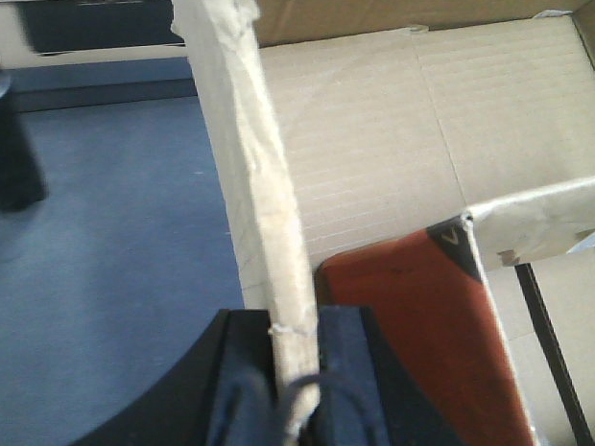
Q: Work out whether the red-brown flat pack located at 412,350 or point 249,391 is the more distant one.
A: The red-brown flat pack located at 412,350.
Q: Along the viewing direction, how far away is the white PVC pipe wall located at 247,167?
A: No white PVC pipe wall in view.
